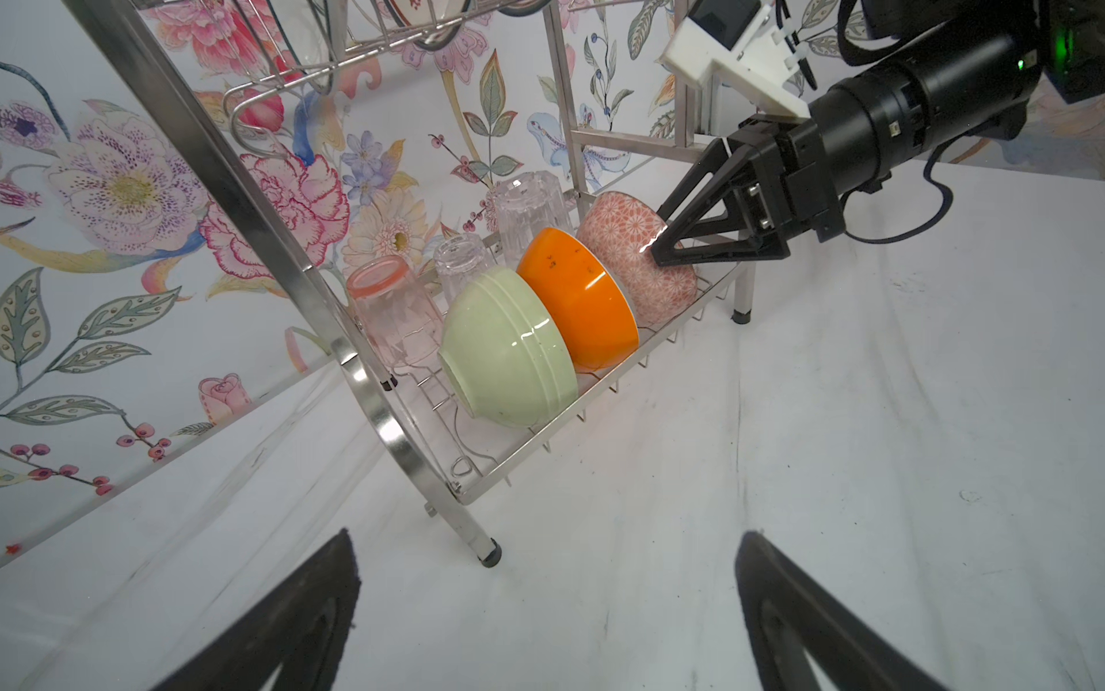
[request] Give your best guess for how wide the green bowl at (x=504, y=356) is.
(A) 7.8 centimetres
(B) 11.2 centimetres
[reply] A
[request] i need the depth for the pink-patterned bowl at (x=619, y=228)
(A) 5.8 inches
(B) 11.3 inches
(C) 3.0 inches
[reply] B
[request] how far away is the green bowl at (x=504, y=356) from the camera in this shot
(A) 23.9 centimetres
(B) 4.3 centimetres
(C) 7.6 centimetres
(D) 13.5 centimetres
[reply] A
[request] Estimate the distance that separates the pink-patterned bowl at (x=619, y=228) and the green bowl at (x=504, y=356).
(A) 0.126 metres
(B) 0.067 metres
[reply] A
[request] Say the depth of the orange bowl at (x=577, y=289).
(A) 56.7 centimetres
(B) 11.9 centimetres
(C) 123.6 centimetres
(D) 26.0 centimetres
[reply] D
